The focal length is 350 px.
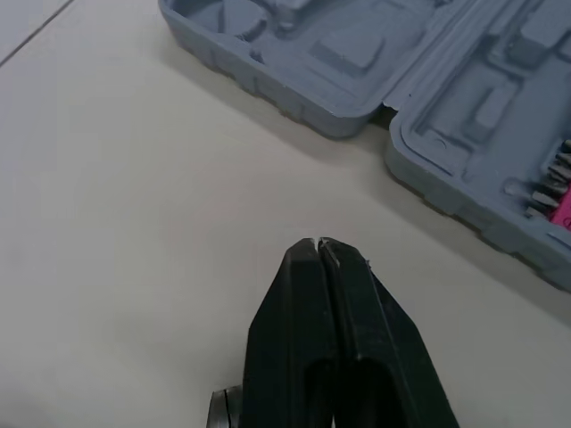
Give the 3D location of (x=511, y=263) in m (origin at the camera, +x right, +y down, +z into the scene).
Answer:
(0.086, 0.019, 0.134)

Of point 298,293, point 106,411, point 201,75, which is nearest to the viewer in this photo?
point 298,293

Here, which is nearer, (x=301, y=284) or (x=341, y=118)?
(x=301, y=284)

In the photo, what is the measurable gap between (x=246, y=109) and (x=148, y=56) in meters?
0.06

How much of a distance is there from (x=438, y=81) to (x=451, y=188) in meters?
0.05

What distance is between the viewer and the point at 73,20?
0.609 ft

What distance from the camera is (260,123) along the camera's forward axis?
6.26 inches

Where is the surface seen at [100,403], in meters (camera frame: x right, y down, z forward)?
(-0.063, 0.062, 0.115)

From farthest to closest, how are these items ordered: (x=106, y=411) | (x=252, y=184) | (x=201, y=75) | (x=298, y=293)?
(x=201, y=75), (x=252, y=184), (x=106, y=411), (x=298, y=293)

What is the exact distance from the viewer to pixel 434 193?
0.13 metres

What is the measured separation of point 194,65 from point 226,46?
0.104 ft

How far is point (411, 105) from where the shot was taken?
13.8 centimetres

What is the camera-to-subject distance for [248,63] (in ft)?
0.48

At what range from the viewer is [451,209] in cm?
13.4

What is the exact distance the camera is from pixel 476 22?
15.9 centimetres

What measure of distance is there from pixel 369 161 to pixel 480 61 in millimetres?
78

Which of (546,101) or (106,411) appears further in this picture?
(546,101)

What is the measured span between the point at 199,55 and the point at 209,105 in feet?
0.09

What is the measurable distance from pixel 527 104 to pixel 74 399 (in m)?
0.22

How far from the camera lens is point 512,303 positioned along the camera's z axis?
0.13 m

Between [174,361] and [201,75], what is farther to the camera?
[201,75]

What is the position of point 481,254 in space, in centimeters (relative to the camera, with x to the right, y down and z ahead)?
(7.5, 1.5, 13.6)

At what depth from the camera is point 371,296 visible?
6.7cm
